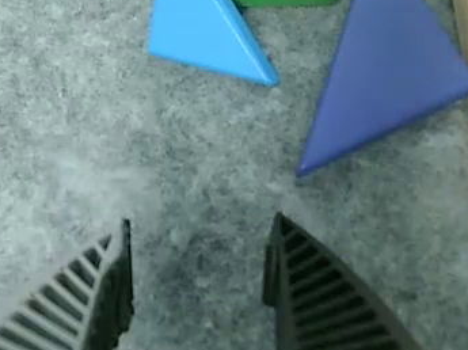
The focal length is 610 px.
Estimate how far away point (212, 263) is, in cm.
14.7
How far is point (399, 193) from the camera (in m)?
0.150
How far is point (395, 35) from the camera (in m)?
0.150
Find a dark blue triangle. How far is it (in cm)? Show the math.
Location: (387, 63)
Opposite edges: (335, 53), (467, 96)
Span in the image = √((467 - 335)² + (96 - 53)²) = 139 px
Real span ≈ 3.3 cm
Distance = focal length × real span / span in the image = 610 × 3.3 / 139 = 14.5 cm
